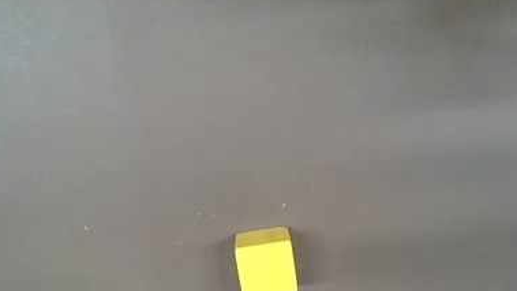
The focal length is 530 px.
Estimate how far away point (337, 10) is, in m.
0.453
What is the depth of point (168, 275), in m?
0.514
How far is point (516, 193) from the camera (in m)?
0.483
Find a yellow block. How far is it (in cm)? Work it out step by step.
Position in the image: (263, 252)
Endpoints: (238, 267), (292, 259)
Size in the image = sqrt((292 - 238)**2 + (267 - 259)**2) = 55 px
True size ~ 4.7 cm
Distance from the camera = focal length * true size / size in the image = 530 * 4.7 / 55 = 45.3 cm
